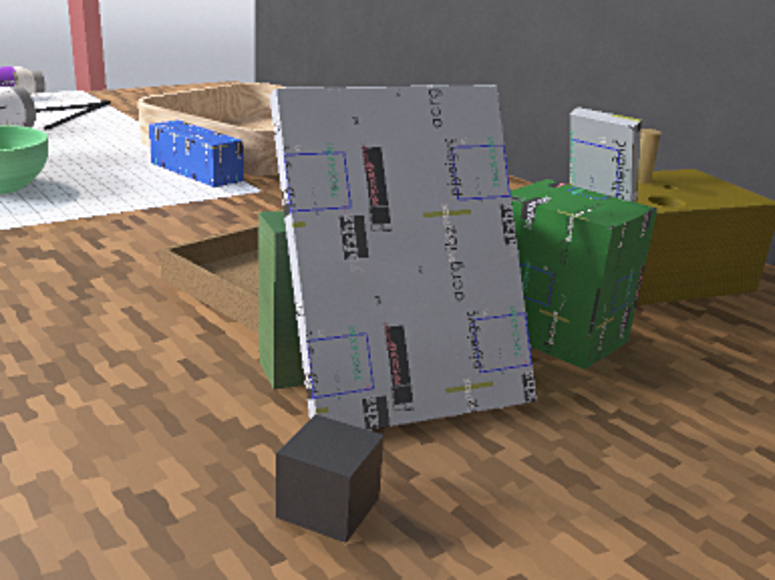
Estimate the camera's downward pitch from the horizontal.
roughly 24 degrees

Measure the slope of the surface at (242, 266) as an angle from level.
roughly 0 degrees

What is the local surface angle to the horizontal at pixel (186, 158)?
roughly 90 degrees

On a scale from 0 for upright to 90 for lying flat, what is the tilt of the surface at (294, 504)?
roughly 0 degrees

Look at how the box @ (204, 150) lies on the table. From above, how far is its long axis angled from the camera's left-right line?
roughly 42 degrees

